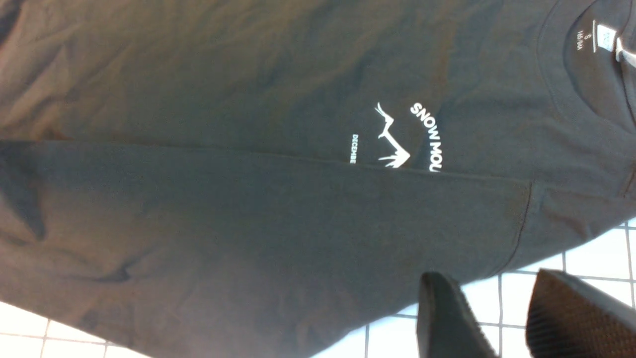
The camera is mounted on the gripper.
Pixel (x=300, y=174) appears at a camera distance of three hundred fifty-four millimetres.
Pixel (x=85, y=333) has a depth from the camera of three hundred thirty-four millimetres.
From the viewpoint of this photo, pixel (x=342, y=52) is three hundred eighty-four millimetres away.
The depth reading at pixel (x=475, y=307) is three hundred twenty-nine millimetres.
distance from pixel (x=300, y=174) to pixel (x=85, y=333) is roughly one hundred ninety-eight millimetres
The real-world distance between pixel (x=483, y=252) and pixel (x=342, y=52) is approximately one hundred ninety-nine millimetres.
